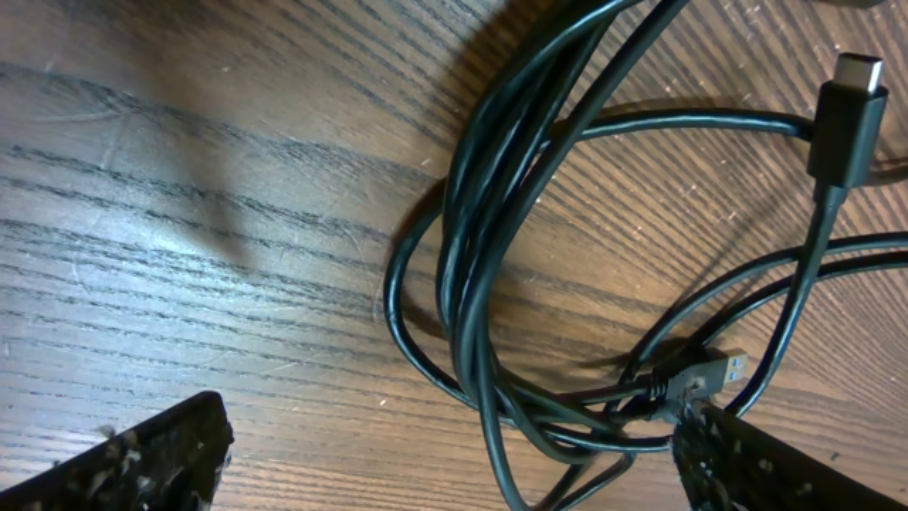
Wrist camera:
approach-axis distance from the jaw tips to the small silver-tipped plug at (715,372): 7.1 centimetres
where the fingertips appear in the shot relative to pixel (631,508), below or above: above
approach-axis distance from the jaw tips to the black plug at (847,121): 3.8 centimetres
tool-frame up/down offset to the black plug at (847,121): up by 5.4 centimetres
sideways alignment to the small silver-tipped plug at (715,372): right by 10.3 centimetres
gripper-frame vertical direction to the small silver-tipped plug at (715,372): down
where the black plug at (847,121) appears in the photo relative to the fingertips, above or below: above
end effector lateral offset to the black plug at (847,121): right by 9.2 centimetres
